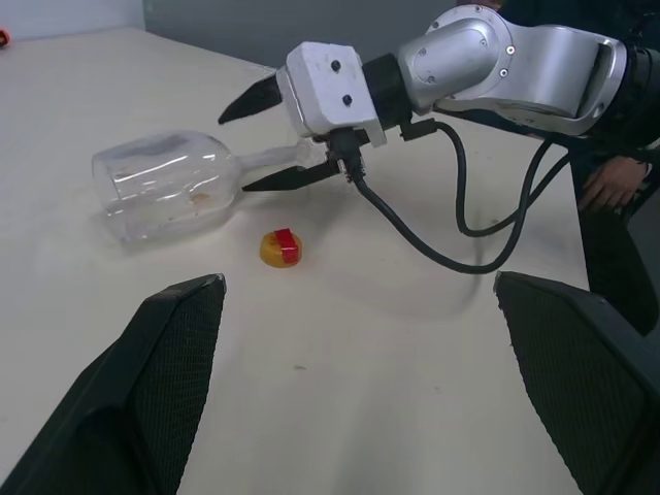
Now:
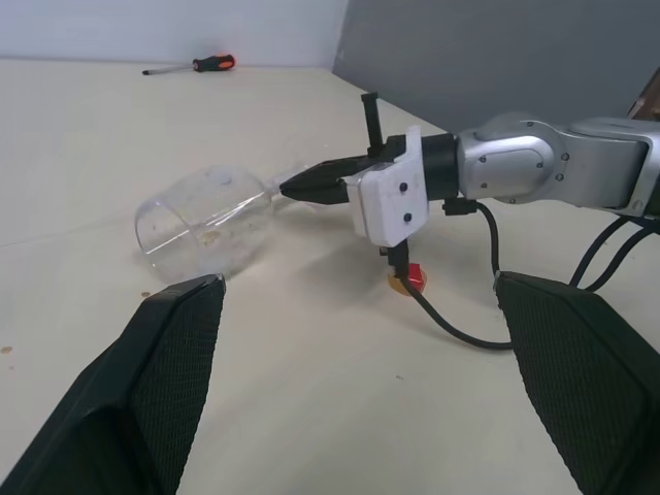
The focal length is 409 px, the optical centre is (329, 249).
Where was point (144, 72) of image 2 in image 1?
out of view
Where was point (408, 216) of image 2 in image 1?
moved
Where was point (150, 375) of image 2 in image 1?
on the gripper
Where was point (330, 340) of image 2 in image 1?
[241, 369]
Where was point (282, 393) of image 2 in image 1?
[200, 468]
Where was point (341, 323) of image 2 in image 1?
[249, 341]
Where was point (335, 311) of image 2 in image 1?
[237, 329]
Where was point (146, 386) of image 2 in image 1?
on the gripper
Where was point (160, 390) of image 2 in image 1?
on the gripper
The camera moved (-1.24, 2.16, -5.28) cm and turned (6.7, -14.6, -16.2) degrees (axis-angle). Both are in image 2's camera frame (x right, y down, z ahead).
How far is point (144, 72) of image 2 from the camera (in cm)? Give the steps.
Same point in image 1: out of view, so can't triangulate
Depth by eye ≈ 61.2 cm
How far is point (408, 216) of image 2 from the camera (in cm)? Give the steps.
Same point in image 1: it moved, so can't triangulate
Depth by eye ≈ 26.3 cm
